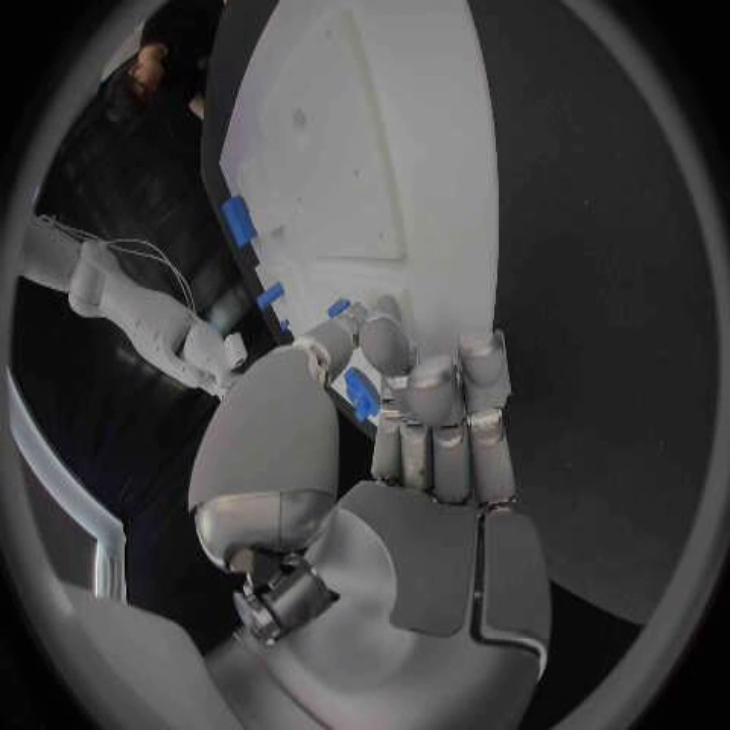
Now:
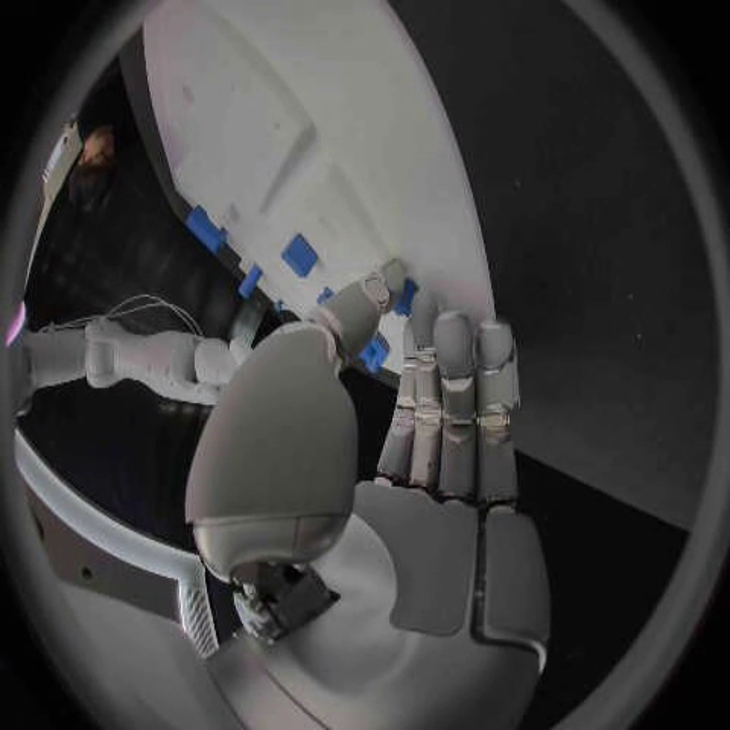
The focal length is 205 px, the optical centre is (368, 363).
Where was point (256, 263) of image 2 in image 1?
[280, 283]
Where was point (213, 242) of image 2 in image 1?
[242, 239]
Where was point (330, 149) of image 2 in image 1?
[409, 274]
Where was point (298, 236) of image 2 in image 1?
[347, 303]
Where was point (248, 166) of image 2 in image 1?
[327, 224]
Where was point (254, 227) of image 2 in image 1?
[295, 257]
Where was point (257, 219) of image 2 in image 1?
[303, 255]
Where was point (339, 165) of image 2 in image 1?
[410, 287]
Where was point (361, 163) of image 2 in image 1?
[427, 299]
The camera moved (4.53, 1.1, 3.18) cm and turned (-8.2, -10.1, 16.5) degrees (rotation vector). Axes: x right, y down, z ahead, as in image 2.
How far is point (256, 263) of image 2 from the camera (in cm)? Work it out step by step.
Same point in image 1: (280, 283)
Lens distortion: too large to triangulate
Estimated depth: about 23.9 cm
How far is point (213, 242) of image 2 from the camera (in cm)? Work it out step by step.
Same point in image 1: (242, 239)
Lens distortion: too large to triangulate
Estimated depth: about 23.3 cm
